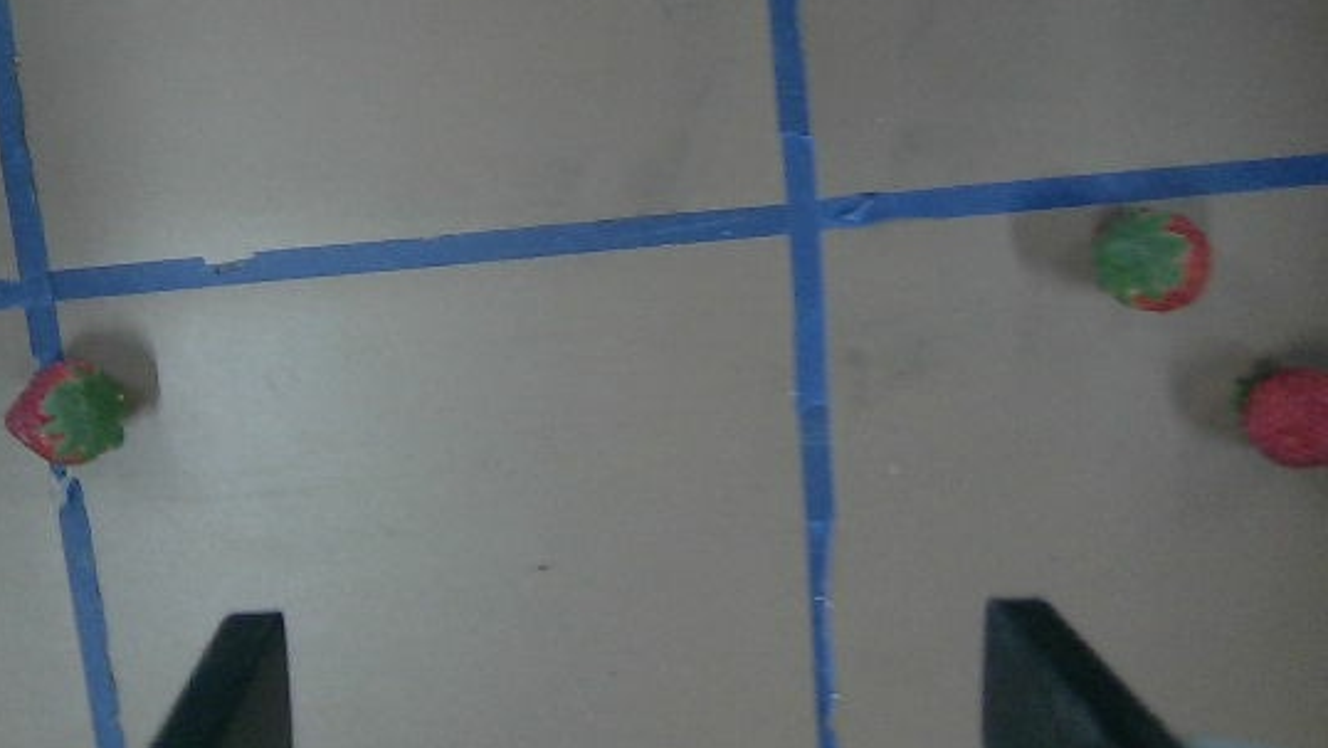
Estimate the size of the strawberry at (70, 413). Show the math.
Real size ~ 3.1 cm
Opposite edges: (29, 382), (114, 446)
Size in the image = sqrt((114 - 29)**2 + (446 - 382)**2) = 106 px
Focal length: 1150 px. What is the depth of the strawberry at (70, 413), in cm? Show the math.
Distance = focal length * real size / size in the image = 1150 * 3.1 / 106 = 33.6 cm
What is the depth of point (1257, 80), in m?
0.353
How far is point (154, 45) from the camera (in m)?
0.350
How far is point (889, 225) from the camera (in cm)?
36.0
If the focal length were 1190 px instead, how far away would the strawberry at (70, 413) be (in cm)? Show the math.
Distance = focal length * real size / size in the image = 1190 * 3.1 / 106 = 34.8 cm
